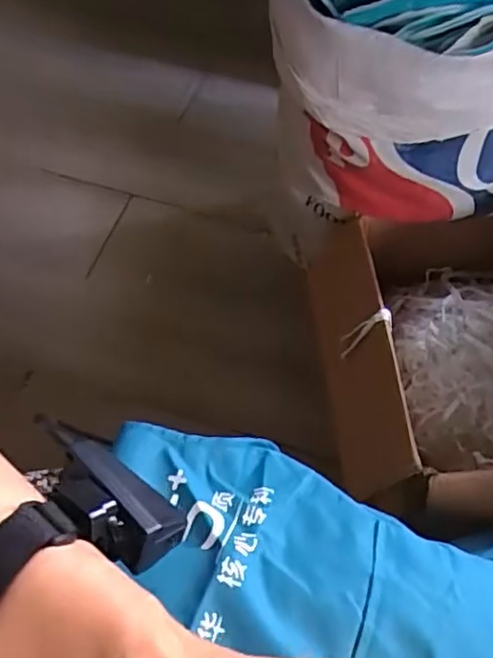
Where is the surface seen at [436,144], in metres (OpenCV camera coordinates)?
(0.191, -0.182, 0.617)

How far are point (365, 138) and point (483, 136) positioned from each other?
0.386 ft

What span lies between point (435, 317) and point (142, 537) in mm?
564

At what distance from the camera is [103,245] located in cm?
118.2

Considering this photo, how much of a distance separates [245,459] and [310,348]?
548 millimetres

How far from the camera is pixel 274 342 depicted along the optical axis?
1.052 m

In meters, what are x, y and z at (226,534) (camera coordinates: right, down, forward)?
(-0.011, 0.138, 0.419)

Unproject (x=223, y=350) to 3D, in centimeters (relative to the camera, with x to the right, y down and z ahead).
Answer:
(-3.3, 3.9, 105.8)

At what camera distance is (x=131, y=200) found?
1238 mm

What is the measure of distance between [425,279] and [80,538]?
0.649 m

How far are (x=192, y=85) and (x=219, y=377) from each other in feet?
2.281

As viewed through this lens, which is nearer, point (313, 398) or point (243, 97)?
point (313, 398)

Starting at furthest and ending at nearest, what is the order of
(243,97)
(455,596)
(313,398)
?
(243,97) → (313,398) → (455,596)

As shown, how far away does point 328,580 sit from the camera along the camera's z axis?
16.01 inches

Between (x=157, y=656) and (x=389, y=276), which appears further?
(x=389, y=276)

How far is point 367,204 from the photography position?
75.8cm

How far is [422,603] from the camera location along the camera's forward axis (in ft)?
1.294

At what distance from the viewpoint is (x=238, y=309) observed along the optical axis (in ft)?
3.624

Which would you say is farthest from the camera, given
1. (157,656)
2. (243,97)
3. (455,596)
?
(243,97)

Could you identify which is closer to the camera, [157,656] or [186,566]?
[157,656]

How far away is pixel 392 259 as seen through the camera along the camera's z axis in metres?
0.820

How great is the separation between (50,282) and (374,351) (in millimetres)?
676

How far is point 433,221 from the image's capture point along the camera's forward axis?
744 mm
